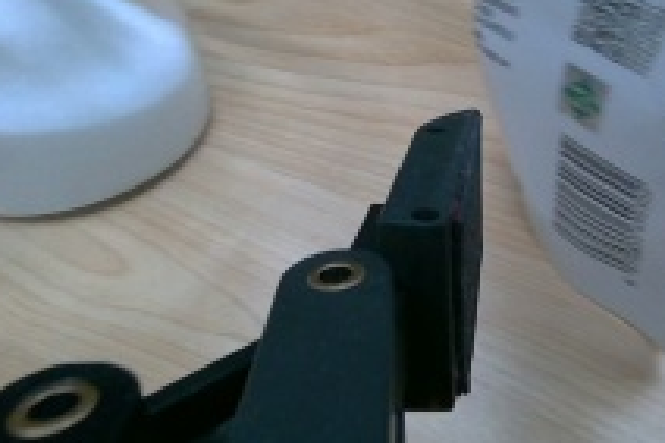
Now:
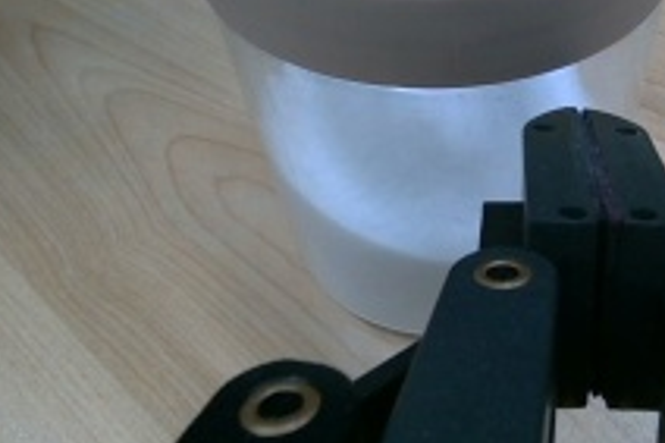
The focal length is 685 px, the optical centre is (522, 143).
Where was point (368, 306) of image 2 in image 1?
out of view
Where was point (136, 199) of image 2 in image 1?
out of view
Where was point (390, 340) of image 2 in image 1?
[12, 227]
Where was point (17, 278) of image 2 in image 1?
out of view
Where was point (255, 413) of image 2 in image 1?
on the gripper
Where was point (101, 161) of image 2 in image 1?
out of view
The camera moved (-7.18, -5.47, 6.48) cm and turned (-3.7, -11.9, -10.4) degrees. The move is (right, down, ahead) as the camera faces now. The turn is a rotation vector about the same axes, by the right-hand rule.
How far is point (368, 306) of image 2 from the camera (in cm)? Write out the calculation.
Match in image 1: out of view, so can't triangulate
Depth ≈ 14.4 cm
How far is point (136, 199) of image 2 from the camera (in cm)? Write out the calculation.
Match in image 1: out of view, so can't triangulate
Depth ≈ 17.1 cm
